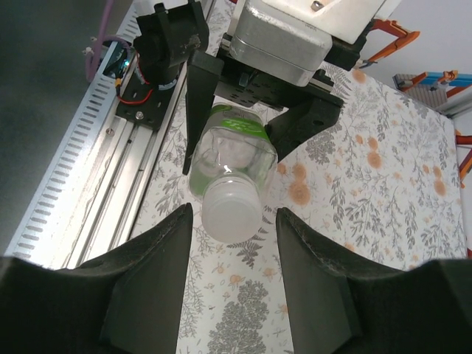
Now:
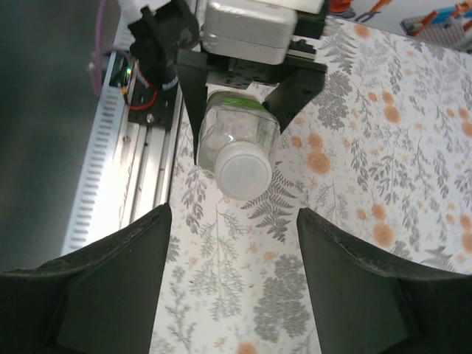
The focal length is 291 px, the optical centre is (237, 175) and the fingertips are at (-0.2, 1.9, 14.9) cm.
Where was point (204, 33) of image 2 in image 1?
[234, 38]
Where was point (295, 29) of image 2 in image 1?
[327, 55]
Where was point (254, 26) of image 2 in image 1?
[289, 41]
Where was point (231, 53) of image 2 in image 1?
[257, 65]
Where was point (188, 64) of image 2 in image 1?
[202, 67]
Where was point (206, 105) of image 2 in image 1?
[208, 114]
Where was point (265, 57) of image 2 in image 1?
[291, 76]
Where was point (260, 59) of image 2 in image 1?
[285, 77]
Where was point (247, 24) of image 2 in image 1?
[282, 38]
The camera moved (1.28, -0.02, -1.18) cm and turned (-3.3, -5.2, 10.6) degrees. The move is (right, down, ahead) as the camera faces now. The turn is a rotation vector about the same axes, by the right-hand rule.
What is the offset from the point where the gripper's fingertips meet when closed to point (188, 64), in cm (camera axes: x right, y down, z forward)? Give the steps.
Same point in image 1: (202, 67)
Lens distortion: small
Corrected for the turn = (202, 67) rotated by (3.3, 5.2, -10.6) degrees = (207, 55)
Parallax in x = 207 - 188 = 19 px
Pixels from centre = 207 - 237 = -30 px
Depth = (focal length · move right - pixels from centre · move ahead) / parallax = (291 · 1.28 - (-30) · (-1.18)) / 19 = (372.48 - 35.4) / 19 = 337.08 / 19 = 17.7 cm
Right of the camera = (x - centre x) · depth / focal length = (188 - 237) · 17.7 / 291 = -3.0 cm
Down from the camera = (y - centre y) · depth / focal length = (64 - 175) · 17.7 / 291 = -6.8 cm
From the fingertips = (right, down, depth) - fingertips = (-3.0, -6.8, 17.7) - (-0.2, 1.9, 14.9) = (-2.8, -8.7, 2.8) cm
Would the fingertips close on that exact spot? no
